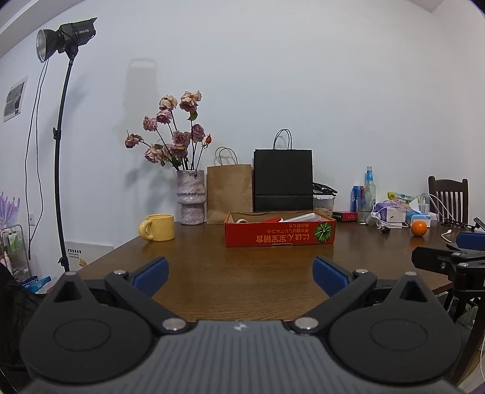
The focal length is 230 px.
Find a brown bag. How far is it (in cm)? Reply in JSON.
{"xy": [229, 184], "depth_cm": 101.7}
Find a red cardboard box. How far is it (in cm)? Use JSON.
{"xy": [253, 233], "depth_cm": 63.6}
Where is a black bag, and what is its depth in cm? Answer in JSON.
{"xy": [283, 173], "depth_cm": 96.0}
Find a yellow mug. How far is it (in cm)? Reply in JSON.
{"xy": [157, 227], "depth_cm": 69.2}
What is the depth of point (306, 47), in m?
1.00
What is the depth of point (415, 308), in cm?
5.4
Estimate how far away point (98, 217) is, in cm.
111.0
